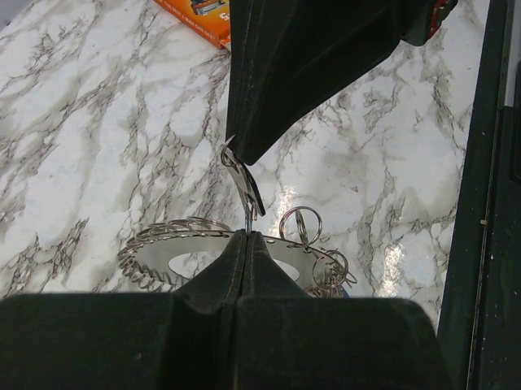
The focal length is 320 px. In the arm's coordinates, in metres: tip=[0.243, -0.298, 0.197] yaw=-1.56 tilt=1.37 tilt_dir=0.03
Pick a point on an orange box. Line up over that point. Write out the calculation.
Orange box: pixel (207, 16)
Spot straight below the gripper: (268, 305)
Error right in the picture ≈ -0.086 m
Error up in the picture ≈ 0.402 m
Picture right, in the arm's axes = (cos(yaw), sin(yaw)) = (cos(-1.56), sin(-1.56)) = (0.011, -1.000)
Picture up, in the arm's axes = (-sin(yaw), cos(yaw)) = (1.000, 0.011)
Move = error right * picture right + error up * picture up = -0.086 * (0.011, -1.000) + 0.402 * (1.000, 0.011) = (0.401, 0.090) m
New position = tip + move = (0.243, -0.298) + (0.401, 0.090) = (0.644, -0.208) m
Distance to move = sqrt(0.401^2 + 0.090^2) = 0.411 m
Lined up already (within 0.02 m)? 0.411 >= 0.02, so no
